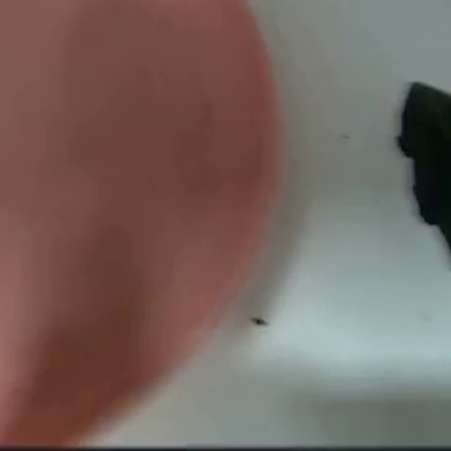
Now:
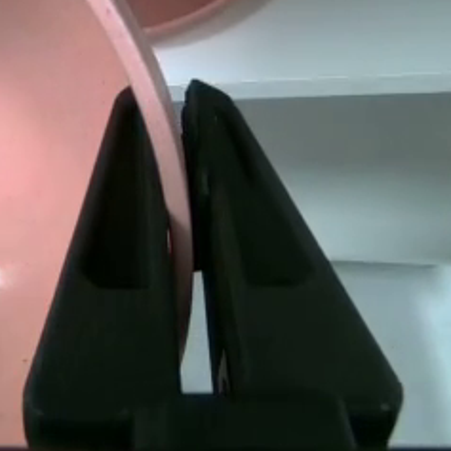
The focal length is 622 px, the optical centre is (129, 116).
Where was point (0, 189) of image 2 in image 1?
out of view
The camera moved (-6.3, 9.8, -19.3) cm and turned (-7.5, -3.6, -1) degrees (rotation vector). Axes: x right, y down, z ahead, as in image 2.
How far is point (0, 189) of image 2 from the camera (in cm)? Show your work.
In image 1: out of view, so can't triangulate
Estimated depth ≈ 16.6 cm
